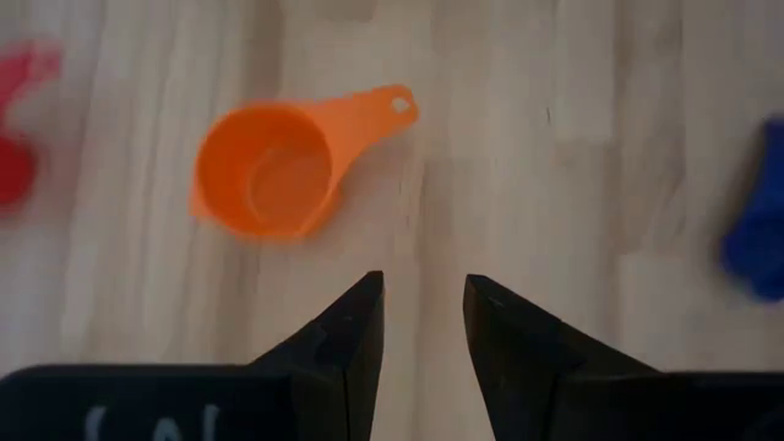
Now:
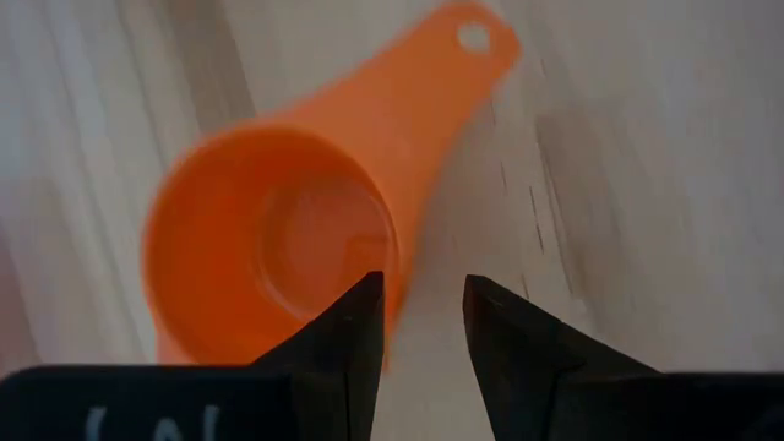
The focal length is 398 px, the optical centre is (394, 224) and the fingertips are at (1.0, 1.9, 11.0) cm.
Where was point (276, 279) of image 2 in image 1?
[256, 201]
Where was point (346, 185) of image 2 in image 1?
[314, 156]
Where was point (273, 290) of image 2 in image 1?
[253, 207]
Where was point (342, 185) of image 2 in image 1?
[312, 156]
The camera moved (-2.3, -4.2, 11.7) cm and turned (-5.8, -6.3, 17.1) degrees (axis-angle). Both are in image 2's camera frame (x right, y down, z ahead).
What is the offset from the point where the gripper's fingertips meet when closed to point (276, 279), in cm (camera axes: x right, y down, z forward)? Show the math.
In image 1: (256, 201)
Lens distortion: small
Corrected for the turn = (256, 201) rotated by (5.8, 6.3, -17.1) degrees = (296, 197)
Shift in y = 197 - 279 = -82 px
Pixels from centre = 197 - 224 = -27 px
Depth = (focal length * move down - pixels from centre * move ahead) / shift = (398 * (-4.2) - (-27) * 11.7) / (-82) = (-1671.6 - (-315.9)) / (-82) = -1355.7 / (-82) = 16.5 cm
Right of the camera = (x - centre x) * depth / focal length = (276 - 394) * 16.5 / 398 = -4.9 cm
Down from the camera = (y - centre y) * depth / focal length = (279 - 224) * 16.5 / 398 = 2.3 cm
From the fingertips = (right, down, depth) - fingertips = (-4.9, 2.3, 16.5) - (1.0, 1.9, 11.0) = (-5.9, 0.4, 5.5) cm
Between the fingers? no
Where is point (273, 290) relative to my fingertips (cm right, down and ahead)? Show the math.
In image 1: (253, 207)
Lens distortion: small
Corrected for the turn = (253, 207) rotated by (5.8, 6.3, -17.1) degrees = (295, 203)
Shift in y = 203 - 290 = -87 px
Pixels from centre = 203 - 224 = -21 px
Depth = (focal length * move down - pixels from centre * move ahead) / shift = (398 * (-4.2) - (-21) * 11.7) / (-87) = (-1671.6 - (-245.7)) / (-87) = -1425.9 / (-87) = 16.4 cm
Right of the camera = (x - centre x) * depth / focal length = (273 - 394) * 16.4 / 398 = -5.0 cm
Down from the camera = (y - centre y) * depth / focal length = (290 - 224) * 16.4 / 398 = 2.7 cm
From the fingertips = (right, down, depth) - fingertips = (-5.0, 2.7, 16.4) - (1.0, 1.9, 11.0) = (-6.0, 0.8, 5.4) cm
Between the fingers? no
